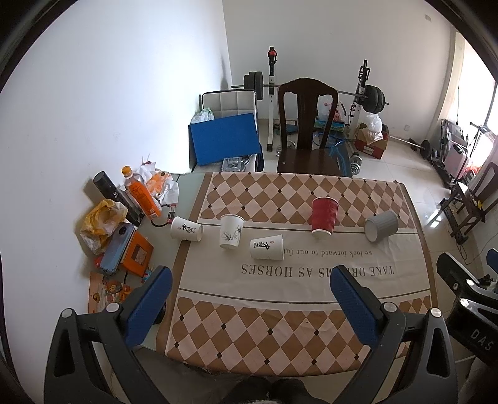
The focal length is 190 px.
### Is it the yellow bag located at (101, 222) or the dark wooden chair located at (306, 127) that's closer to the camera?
the yellow bag

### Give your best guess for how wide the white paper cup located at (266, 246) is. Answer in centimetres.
approximately 6.2 centimetres

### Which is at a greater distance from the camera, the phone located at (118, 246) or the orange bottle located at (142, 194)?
the orange bottle

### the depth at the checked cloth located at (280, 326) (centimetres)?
approximately 43.0 centimetres

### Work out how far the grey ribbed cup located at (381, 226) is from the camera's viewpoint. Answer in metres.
approximately 0.491 metres

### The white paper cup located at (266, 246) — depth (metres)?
approximately 0.506 metres

